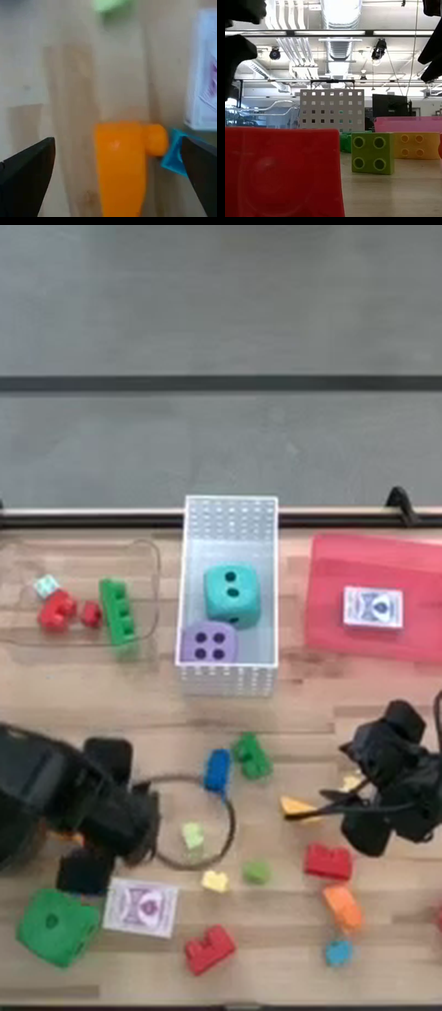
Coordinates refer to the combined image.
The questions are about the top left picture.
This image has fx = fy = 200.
[request] how much do i slide the jaws over and up or down so they're lined up on the orange brick at (122, 162)
Give it in centimeters. Roughly is fine. Just the number. Count right and up as positive.
[reply] 1, -3
[request] Would the orange brick at (122, 162) remain out ahead of the end effector after it moves 6.8 cm forward?
[reply] no
[request] I want to know the distance between the gripper fingertips and the small blue brick at (172, 153). Give it in centimeters. Roughly is fine. Just the number.
[reply] 7
